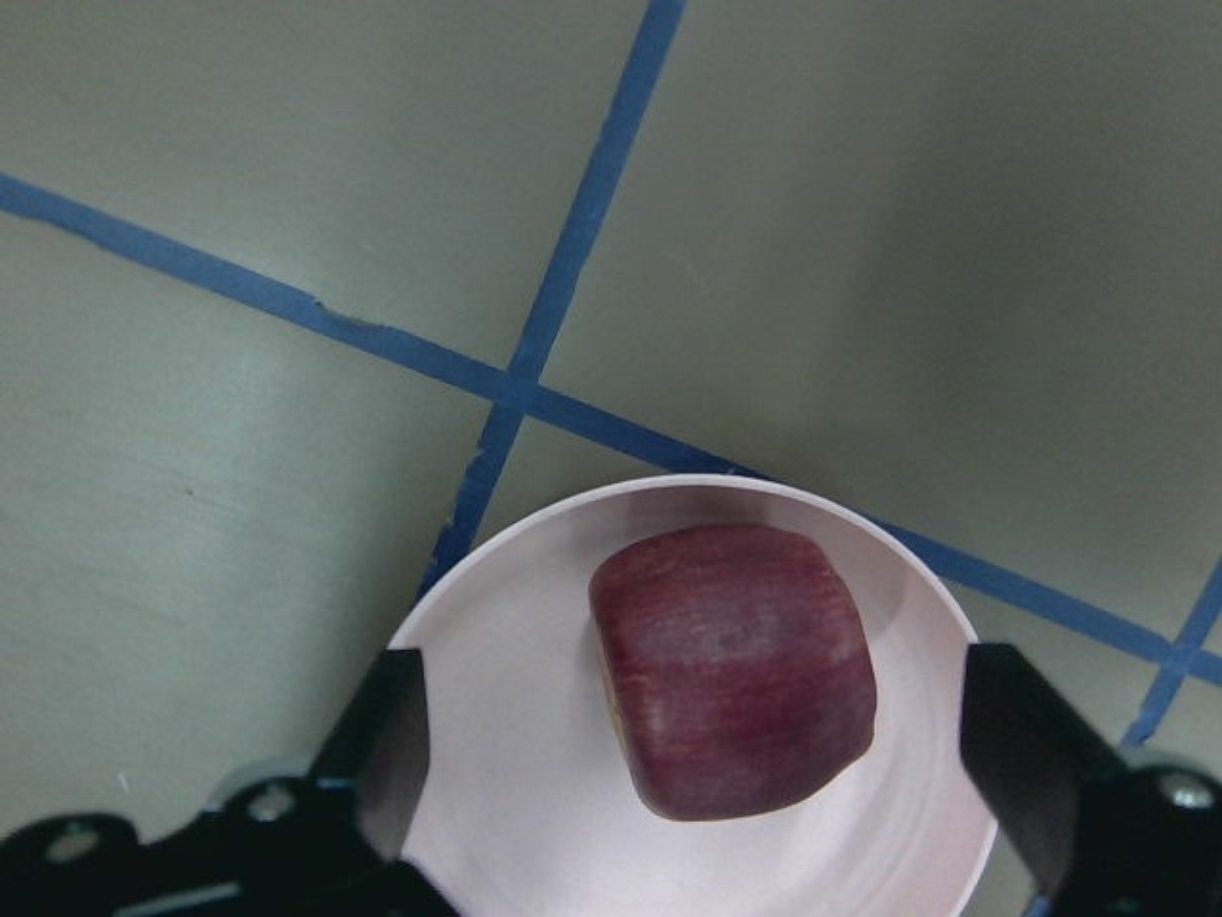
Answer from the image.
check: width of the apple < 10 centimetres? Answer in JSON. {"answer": true}
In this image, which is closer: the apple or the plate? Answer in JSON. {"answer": "apple"}
